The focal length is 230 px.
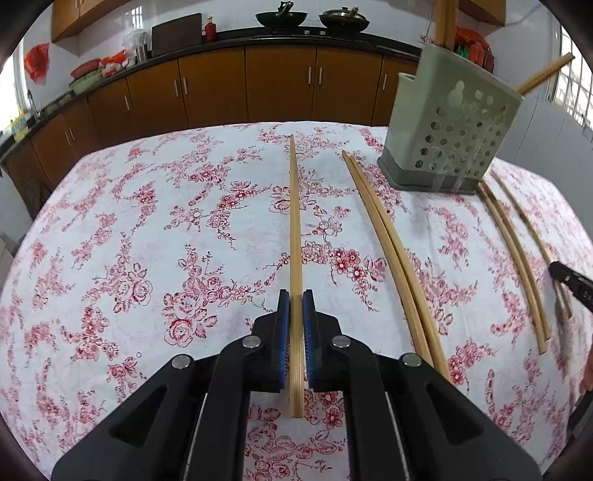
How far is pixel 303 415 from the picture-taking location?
0.292 ft

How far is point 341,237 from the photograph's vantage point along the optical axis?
0.163 m

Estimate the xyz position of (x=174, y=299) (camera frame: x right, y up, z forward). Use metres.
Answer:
(-0.077, -0.037, 0.126)

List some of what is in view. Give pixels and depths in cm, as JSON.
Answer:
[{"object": "pale green perforated utensil holder", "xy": [452, 125], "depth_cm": 14.6}, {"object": "red floral cloth", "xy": [148, 241], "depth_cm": 15.4}]

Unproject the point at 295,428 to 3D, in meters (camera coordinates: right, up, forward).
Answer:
(0.000, -0.093, 0.084)

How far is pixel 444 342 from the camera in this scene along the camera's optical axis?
111 millimetres

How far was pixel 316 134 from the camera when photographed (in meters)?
0.265

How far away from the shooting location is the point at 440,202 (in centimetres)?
19.7

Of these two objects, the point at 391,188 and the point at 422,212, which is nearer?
the point at 422,212

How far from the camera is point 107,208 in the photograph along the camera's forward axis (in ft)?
0.584

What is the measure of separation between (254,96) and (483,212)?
1273 mm

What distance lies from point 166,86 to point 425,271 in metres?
1.475

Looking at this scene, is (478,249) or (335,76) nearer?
(478,249)

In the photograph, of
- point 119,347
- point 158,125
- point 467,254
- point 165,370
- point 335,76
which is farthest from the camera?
point 158,125

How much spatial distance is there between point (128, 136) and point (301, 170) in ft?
5.264

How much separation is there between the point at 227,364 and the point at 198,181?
0.594 ft

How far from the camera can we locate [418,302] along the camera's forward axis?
0.128 meters

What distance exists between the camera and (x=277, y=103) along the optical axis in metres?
1.138
